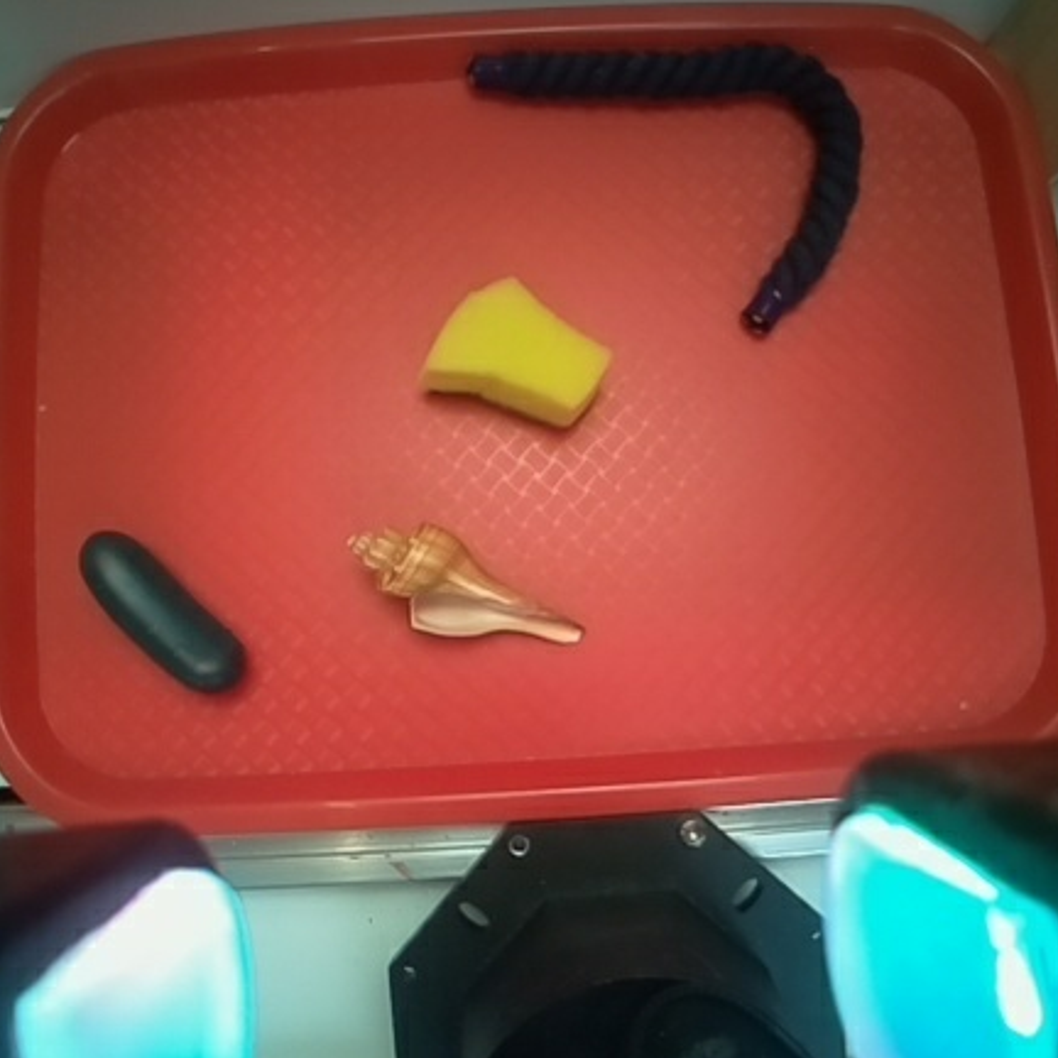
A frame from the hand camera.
Prompt: Length of the pickle? Report lengths in cm.
Response: about 7.3cm

Prompt: Does the pickle stretch wider than 1cm? Answer yes or no.
Response: yes

Prompt: How far from the camera would you say the pickle is? Report lengths in cm.
Response: about 27.8cm

